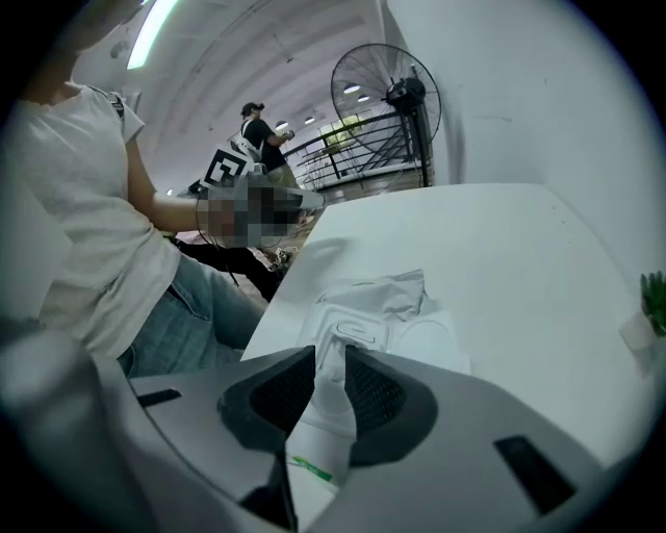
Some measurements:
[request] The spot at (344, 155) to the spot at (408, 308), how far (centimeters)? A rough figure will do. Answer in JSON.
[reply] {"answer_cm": 322}
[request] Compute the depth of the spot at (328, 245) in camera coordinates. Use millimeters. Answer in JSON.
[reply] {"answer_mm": 300}
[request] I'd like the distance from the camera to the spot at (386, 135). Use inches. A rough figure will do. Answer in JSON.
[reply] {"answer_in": 86}
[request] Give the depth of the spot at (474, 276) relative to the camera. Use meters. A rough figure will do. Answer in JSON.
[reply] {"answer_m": 0.15}
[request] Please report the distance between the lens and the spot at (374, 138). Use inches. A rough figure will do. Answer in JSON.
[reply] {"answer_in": 89}
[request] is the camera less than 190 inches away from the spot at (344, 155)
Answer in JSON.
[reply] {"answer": true}
